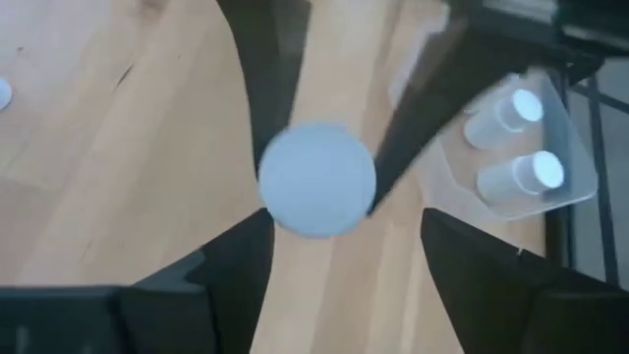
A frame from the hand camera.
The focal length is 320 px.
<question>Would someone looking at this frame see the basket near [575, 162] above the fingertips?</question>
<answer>yes</answer>
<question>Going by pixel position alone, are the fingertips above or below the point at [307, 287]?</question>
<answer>above</answer>
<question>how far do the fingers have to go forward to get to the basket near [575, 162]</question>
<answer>0.201 metres</answer>
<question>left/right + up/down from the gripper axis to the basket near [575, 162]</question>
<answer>right 0.243 metres; down 0.039 metres</answer>
